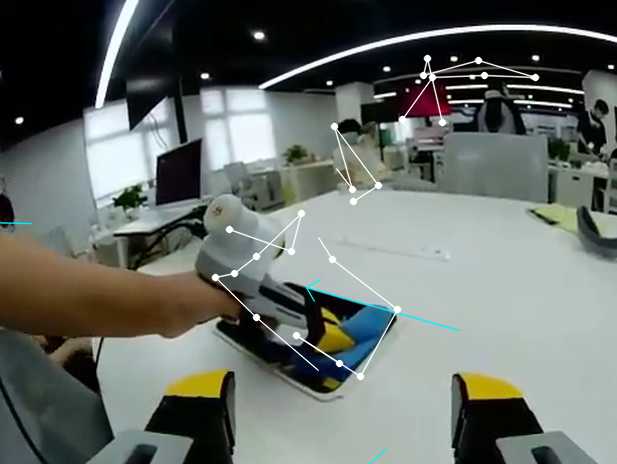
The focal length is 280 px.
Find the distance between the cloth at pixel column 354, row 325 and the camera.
Around 28.7 cm.
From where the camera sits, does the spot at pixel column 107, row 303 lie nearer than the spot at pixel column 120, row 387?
Yes.
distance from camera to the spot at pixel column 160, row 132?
Around 391.6 cm.
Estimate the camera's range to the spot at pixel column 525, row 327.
Around 24.5 cm.
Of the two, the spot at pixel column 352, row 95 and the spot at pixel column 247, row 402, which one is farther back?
The spot at pixel column 352, row 95.
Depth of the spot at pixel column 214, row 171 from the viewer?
Around 452.7 cm.
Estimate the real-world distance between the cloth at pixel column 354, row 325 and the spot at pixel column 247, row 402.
Around 14.4 cm.
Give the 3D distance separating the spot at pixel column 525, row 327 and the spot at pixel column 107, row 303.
Around 43.7 cm.
